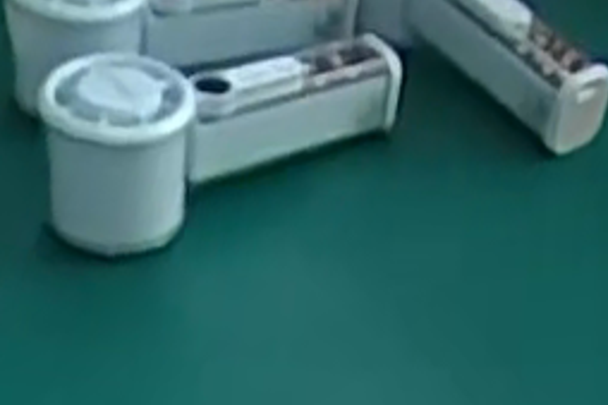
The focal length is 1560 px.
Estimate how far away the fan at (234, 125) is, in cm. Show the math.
Edges: (40, 116), (401, 91)
True size ≈ 14.4 cm
Size in the image = √((401 − 40)² + (116 − 91)²) = 362 px
Depth = focal length × true size ÷ size in the image = 1560 × 14.4 ÷ 362 = 62.1 cm
